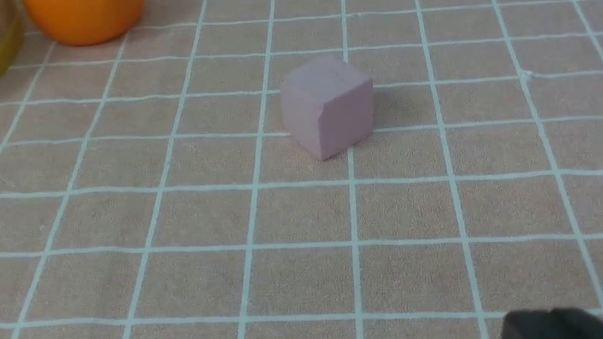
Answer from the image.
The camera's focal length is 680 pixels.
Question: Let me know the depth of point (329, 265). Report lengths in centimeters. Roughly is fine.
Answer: ~30 centimeters

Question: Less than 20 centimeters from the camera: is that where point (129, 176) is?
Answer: no

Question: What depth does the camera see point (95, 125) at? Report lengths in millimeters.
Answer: ~388 millimeters

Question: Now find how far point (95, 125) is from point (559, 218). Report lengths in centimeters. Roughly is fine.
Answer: ~25 centimeters

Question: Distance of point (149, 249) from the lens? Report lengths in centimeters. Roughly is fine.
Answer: ~32 centimeters

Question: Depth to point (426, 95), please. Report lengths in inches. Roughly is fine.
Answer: ~15 inches

